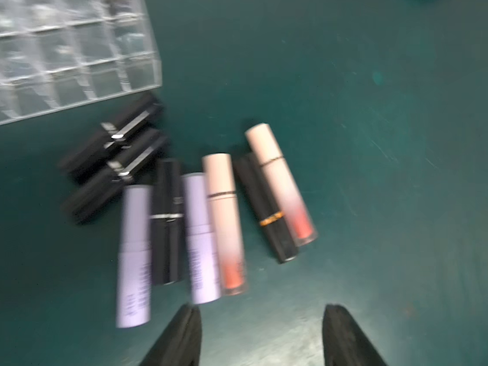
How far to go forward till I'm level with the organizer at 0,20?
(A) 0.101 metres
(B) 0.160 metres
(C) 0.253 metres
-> (B)
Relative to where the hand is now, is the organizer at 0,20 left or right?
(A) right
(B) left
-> (B)
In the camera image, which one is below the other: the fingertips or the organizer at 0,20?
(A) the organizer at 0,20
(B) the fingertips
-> (B)
